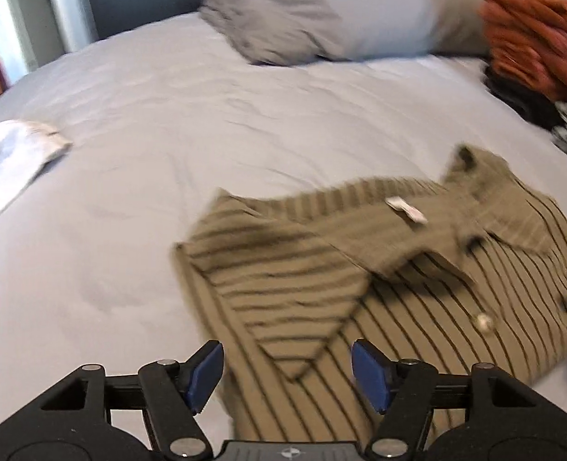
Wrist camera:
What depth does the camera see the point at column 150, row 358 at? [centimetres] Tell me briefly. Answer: 23.5cm, roughly.
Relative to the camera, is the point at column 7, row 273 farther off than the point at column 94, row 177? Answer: no
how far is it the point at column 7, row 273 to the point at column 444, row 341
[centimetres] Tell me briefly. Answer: Roughly 44.1cm in a straight line.
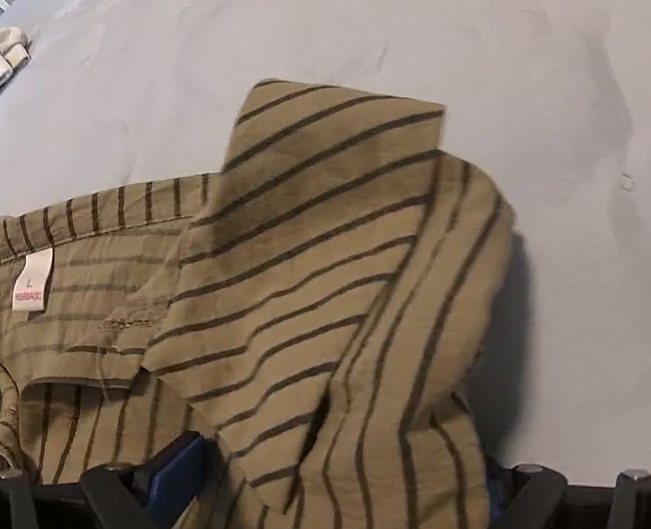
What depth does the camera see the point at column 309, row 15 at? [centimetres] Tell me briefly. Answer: 28.2cm, roughly.
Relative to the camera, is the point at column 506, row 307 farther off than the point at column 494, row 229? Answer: yes
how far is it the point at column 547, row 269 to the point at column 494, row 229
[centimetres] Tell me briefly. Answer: Roughly 4.8cm in a straight line.
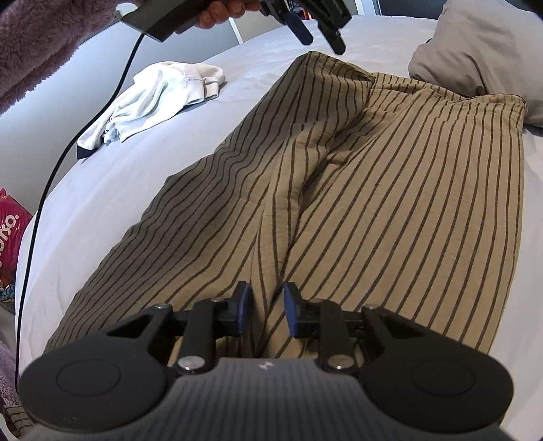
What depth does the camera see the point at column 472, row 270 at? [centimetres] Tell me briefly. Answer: 11.6cm, roughly.
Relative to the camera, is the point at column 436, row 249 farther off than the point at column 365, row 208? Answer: no
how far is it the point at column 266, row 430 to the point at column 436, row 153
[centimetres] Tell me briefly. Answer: Roughly 22.8cm in a straight line.
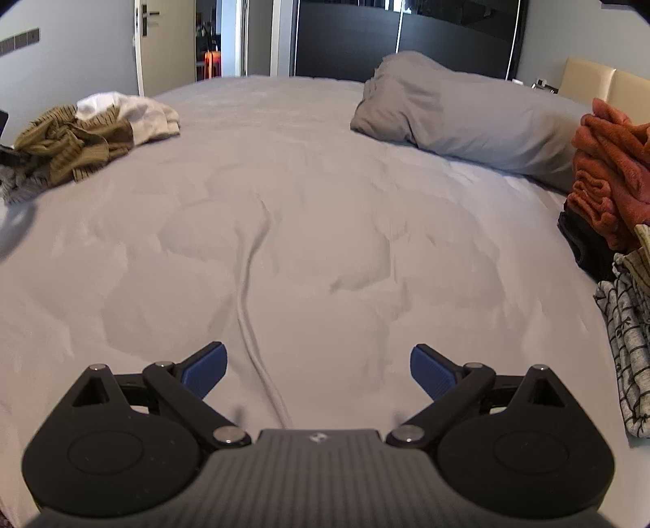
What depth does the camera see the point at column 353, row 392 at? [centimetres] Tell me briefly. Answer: 19.4cm, roughly.
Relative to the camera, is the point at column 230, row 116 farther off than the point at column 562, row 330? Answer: yes
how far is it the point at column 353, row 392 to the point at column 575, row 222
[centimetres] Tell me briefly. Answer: Roughly 45.3cm in a straight line.
